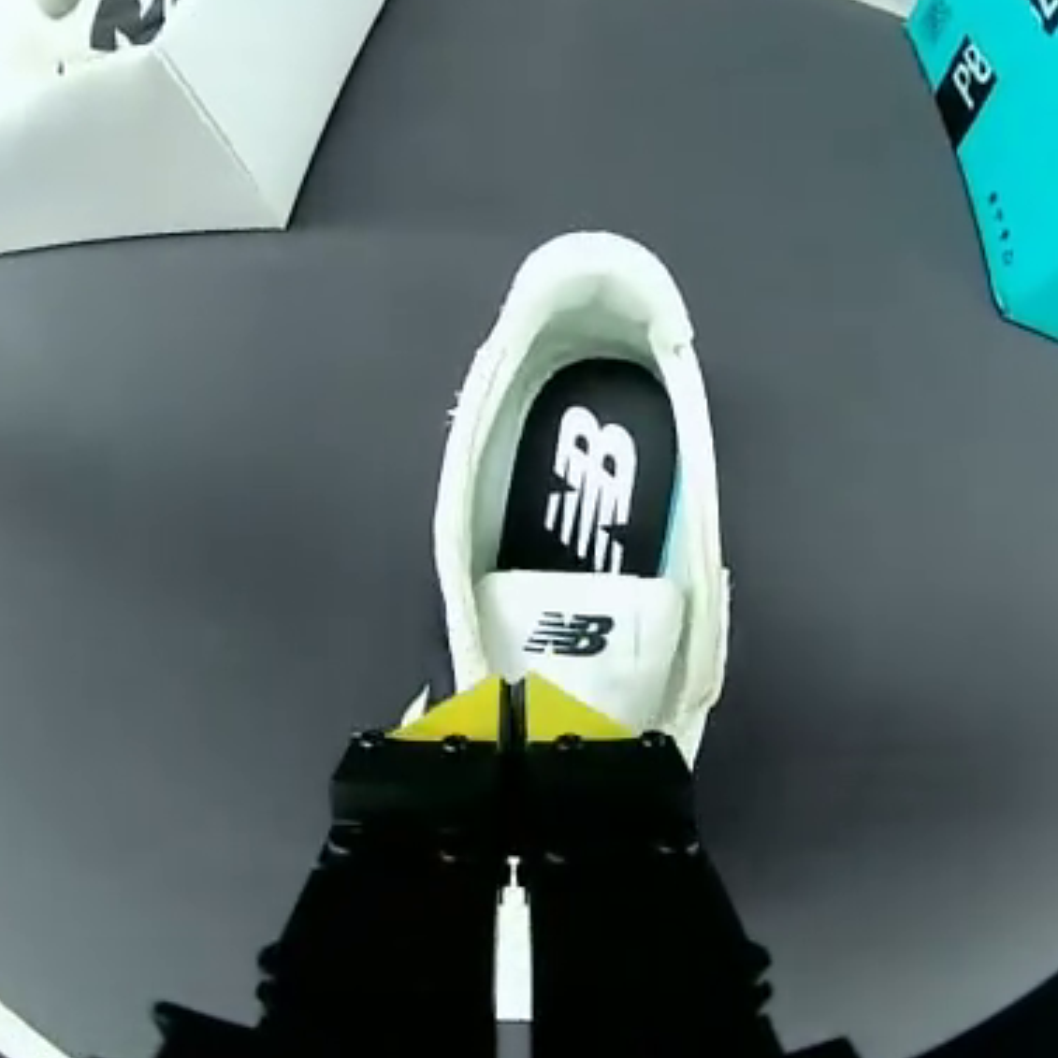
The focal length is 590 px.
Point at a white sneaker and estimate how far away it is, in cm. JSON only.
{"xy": [582, 329], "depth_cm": 18.3}
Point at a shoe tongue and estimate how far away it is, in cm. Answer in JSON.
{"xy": [601, 652], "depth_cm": 13.5}
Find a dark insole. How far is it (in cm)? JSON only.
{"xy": [590, 506], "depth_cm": 20.2}
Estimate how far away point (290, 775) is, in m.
0.227
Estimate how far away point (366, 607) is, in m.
0.242
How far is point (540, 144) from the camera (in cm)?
28.4
